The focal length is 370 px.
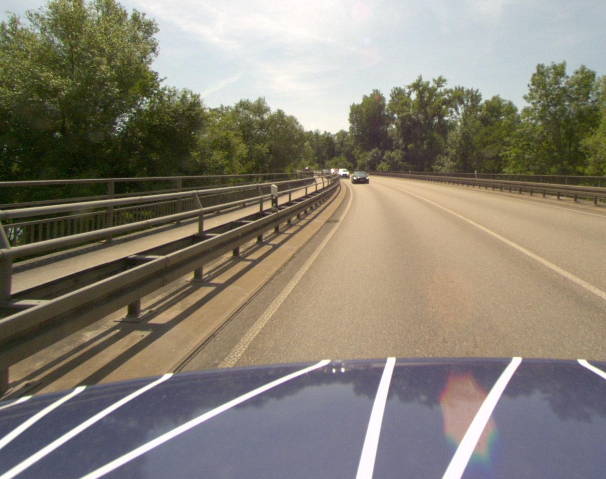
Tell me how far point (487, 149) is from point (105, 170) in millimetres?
52100

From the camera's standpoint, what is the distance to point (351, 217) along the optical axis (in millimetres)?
13503

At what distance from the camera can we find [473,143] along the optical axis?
5927 centimetres

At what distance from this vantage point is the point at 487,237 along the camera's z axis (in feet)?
27.3

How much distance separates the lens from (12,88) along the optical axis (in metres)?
18.8

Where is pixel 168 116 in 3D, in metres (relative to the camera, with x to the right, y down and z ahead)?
(-6.99, -6.76, 21.51)

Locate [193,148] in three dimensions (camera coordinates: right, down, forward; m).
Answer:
(-6.35, -5.66, 24.29)

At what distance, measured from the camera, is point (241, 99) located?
59074 mm

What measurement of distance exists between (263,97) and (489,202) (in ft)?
167

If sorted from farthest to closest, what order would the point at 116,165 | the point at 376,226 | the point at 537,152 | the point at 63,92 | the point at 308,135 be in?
the point at 308,135 → the point at 537,152 → the point at 116,165 → the point at 63,92 → the point at 376,226

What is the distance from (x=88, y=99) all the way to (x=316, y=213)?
1312cm

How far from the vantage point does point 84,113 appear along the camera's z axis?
777 inches

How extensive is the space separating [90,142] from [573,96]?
3561 centimetres

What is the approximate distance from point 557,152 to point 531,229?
26213mm

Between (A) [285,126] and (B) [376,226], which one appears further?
(A) [285,126]

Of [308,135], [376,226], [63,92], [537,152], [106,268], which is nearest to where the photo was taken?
[106,268]

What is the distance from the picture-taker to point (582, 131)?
101 feet

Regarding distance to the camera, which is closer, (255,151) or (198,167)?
(198,167)

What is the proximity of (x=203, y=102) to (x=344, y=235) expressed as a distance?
1695 centimetres

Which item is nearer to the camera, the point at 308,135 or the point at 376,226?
the point at 376,226

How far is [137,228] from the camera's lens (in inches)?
355

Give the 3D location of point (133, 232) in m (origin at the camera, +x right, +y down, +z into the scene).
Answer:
(-3.34, -0.23, 8.90)

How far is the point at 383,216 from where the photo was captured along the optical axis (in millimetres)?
13324
